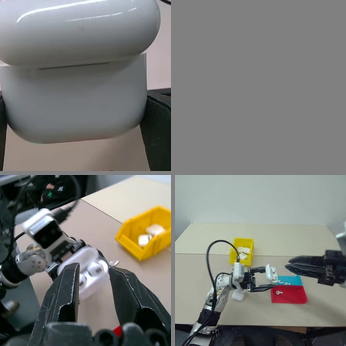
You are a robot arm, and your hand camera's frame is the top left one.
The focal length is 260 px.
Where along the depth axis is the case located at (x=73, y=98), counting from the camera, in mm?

About 84 millimetres

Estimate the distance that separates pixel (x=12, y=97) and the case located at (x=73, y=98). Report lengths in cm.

About 1.9 centimetres

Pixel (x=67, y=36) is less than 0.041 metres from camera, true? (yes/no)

No

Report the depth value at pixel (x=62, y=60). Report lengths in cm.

About 7.5 centimetres

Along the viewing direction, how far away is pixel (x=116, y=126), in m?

About 0.087 metres

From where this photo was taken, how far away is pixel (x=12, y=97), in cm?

About 8.3 centimetres

